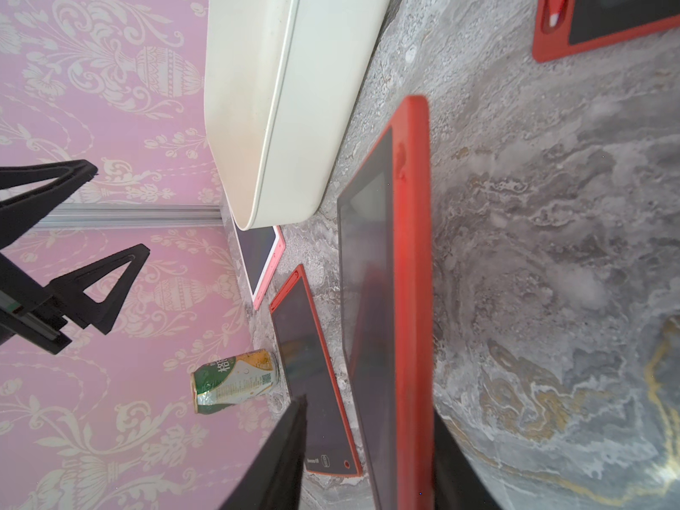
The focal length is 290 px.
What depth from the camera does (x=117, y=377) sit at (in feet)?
1.746

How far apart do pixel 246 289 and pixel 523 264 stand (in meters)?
0.535

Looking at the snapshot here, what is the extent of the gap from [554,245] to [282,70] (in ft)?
0.635

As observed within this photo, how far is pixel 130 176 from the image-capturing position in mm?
649

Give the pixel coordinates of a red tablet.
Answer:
(411,264)

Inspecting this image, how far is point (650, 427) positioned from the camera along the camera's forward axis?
110mm

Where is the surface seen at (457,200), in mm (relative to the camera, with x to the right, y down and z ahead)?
(74, -32, 176)

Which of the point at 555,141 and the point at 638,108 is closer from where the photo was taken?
the point at 638,108

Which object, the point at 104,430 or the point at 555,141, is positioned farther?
the point at 104,430

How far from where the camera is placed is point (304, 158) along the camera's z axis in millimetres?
256

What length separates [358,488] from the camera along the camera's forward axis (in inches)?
11.72

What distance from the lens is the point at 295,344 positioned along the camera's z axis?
0.398 metres

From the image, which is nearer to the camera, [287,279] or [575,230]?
[575,230]

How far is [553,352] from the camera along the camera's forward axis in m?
0.138

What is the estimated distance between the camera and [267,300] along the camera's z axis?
19.57 inches

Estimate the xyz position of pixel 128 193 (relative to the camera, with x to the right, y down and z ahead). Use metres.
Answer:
(-0.482, -0.133, 0.679)

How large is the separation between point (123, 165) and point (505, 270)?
2.440 ft
